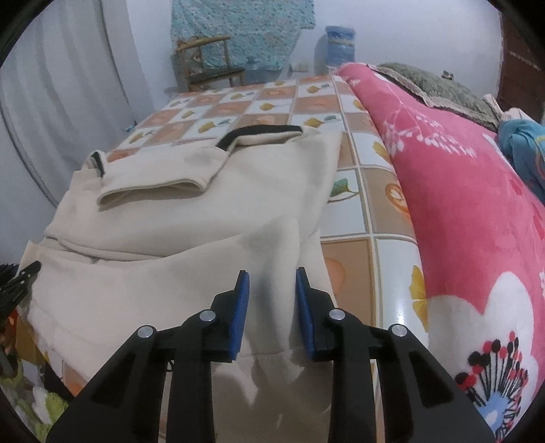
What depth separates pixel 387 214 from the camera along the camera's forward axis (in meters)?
0.16

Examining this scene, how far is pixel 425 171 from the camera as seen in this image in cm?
18.1

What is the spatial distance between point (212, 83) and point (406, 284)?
2.03 metres

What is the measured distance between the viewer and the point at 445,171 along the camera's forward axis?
6.59 inches

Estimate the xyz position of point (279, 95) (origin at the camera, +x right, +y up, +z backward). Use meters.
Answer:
(0.025, 0.308, -0.434)

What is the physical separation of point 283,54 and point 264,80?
1.066ft

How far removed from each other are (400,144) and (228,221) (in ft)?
0.80

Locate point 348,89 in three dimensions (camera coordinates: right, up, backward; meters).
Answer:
(0.192, 0.324, -0.402)

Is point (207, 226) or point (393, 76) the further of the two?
point (393, 76)

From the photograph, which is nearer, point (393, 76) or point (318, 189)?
point (318, 189)

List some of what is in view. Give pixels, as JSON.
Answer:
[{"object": "pink floral blanket", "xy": [459, 204]}]

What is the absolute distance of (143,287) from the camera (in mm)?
145

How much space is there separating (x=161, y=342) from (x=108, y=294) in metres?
0.13

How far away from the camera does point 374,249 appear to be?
5.77 inches

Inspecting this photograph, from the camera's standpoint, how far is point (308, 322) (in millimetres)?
78

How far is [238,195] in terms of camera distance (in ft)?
0.63

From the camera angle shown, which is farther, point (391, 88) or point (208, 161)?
point (391, 88)

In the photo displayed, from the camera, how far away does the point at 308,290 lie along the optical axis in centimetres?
9.9
